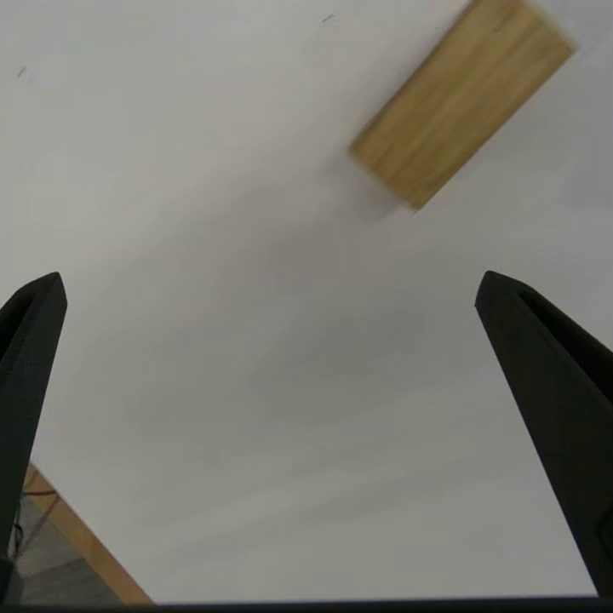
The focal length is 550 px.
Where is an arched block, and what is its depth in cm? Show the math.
Pixel: (461, 101)
Endpoints: (424, 61), (496, 132)
Apparent size = sqrt((496 - 424)**2 + (132 - 61)**2) = 101 px
Physical size ~ 2.9 cm
Depth = focal length * physical size / apparent size = 550 * 2.9 / 101 = 15.8 cm
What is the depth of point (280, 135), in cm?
20.6
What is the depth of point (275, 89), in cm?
20.0
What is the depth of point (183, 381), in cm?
26.3
